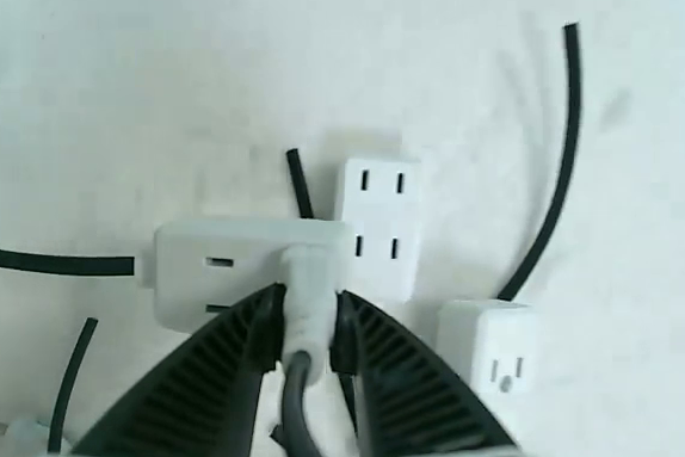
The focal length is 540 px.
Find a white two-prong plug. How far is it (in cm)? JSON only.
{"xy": [308, 294], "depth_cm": 12.6}
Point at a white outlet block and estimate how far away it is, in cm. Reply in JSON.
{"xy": [220, 271], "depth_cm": 14.6}
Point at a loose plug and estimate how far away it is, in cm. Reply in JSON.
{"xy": [23, 440], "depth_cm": 19.8}
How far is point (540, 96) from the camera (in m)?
0.206
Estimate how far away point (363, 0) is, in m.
0.208
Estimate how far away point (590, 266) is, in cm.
20.4
